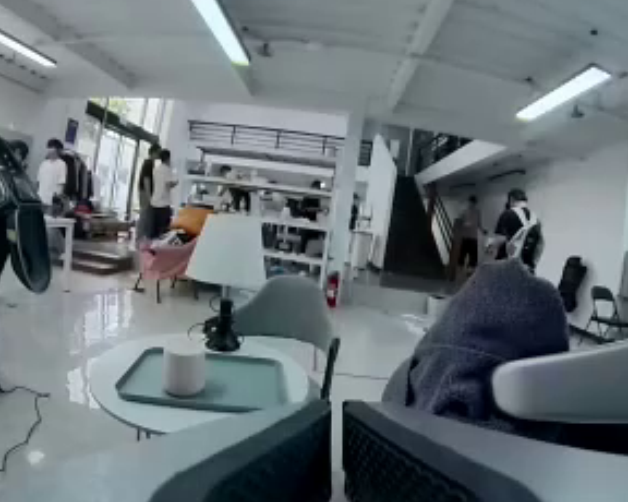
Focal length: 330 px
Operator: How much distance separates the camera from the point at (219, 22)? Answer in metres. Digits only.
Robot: 2.22
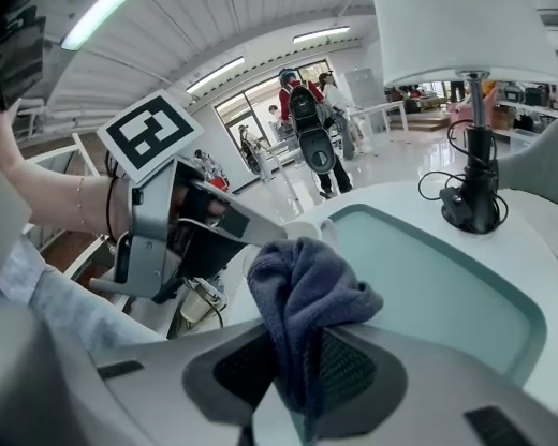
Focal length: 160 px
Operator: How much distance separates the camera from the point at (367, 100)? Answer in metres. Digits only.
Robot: 2.97
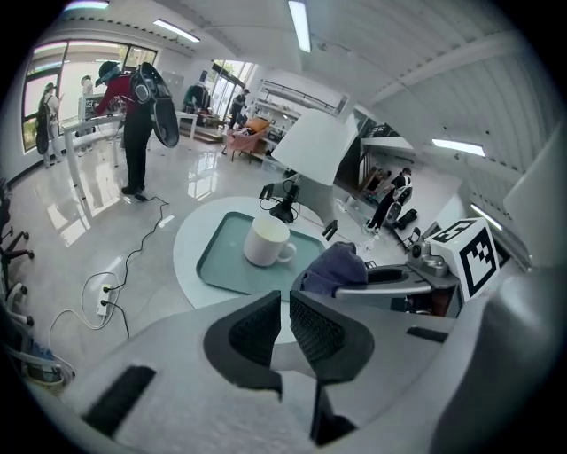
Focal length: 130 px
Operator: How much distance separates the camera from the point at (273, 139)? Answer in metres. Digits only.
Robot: 2.95
